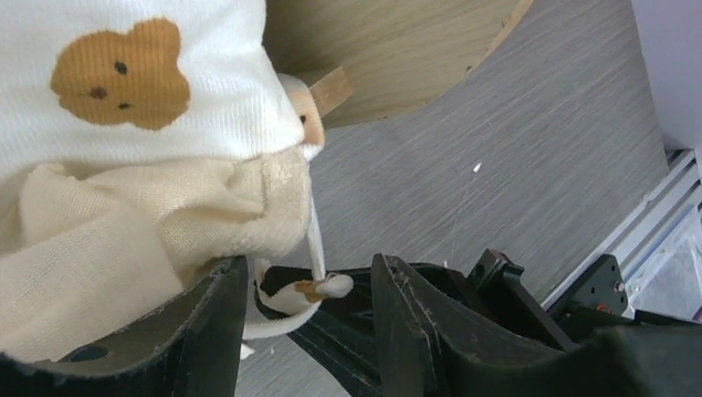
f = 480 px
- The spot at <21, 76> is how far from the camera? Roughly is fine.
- 10 centimetres.
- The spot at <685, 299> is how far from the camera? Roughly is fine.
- 62 centimetres.
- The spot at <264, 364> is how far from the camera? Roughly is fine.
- 31 centimetres.
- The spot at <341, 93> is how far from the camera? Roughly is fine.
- 19 centimetres.
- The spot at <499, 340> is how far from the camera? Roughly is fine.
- 8 centimetres.
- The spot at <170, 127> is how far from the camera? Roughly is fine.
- 13 centimetres.
